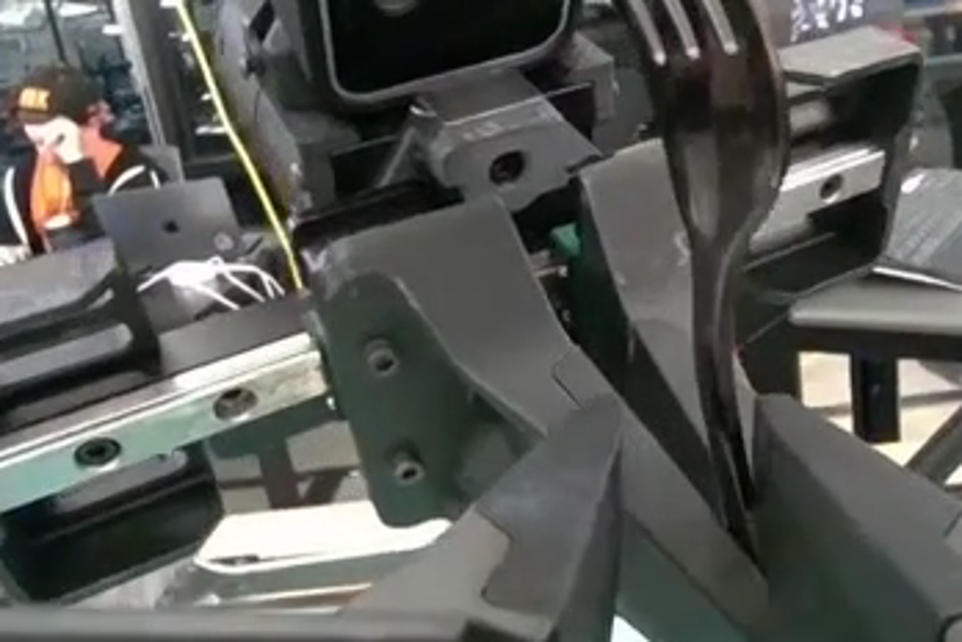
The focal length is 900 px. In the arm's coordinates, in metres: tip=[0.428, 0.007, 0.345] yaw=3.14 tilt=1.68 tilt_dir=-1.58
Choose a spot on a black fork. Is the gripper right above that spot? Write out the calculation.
Black fork: at (709, 184)
Spot straight below the gripper: (693, 549)
Error right in the image ~ 0.006 m
Error up in the image ~ -0.003 m
Image right, in the arm's axes = (cos(yaw), sin(yaw)) = (cos(3.14), sin(3.14)) = (-1.000, 0.002)
Image up, in the arm's axes = (-sin(yaw), cos(yaw)) = (-0.002, -1.000)
Move = error right * image right + error up * image up = 0.006 * (-1.000, 0.002) + (-0.003) * (-0.002, -1.000) = (-0.006, 0.003) m
Goal = tip + move = (0.428, 0.007) + (-0.006, 0.003) = (0.422, 0.010) m
Distance to move = sqrt((-0.006)**2 + 0.003**2) = 0.007 m
Lined up (within 0.02 m)? 0.007 < 0.02, so yes
